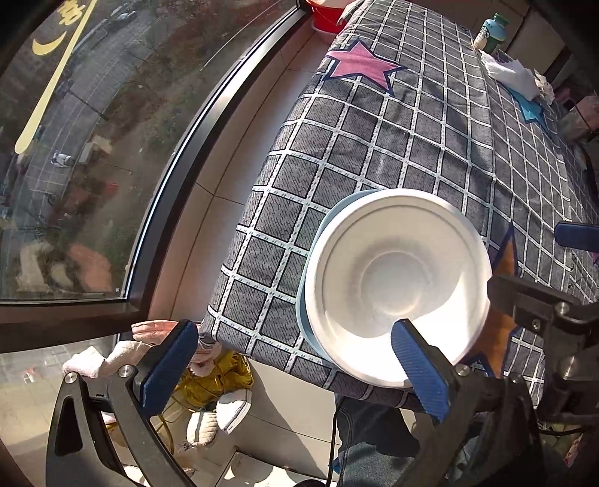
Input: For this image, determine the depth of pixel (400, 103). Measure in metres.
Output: 0.210 metres
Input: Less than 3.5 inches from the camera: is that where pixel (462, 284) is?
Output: no
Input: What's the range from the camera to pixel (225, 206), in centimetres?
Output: 82.6 centimetres
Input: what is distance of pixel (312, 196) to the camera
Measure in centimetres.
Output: 20.6 centimetres
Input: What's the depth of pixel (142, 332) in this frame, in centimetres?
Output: 53.9 centimetres
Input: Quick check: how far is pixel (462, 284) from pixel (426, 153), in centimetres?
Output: 14.9 centimetres
